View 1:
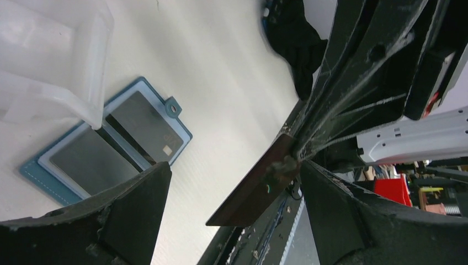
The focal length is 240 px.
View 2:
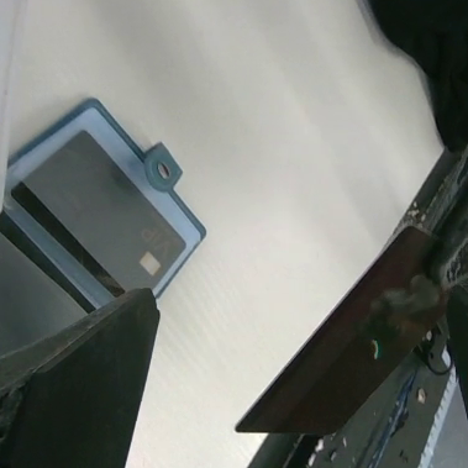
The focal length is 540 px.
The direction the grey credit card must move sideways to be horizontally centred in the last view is right.
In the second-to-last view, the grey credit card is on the left.
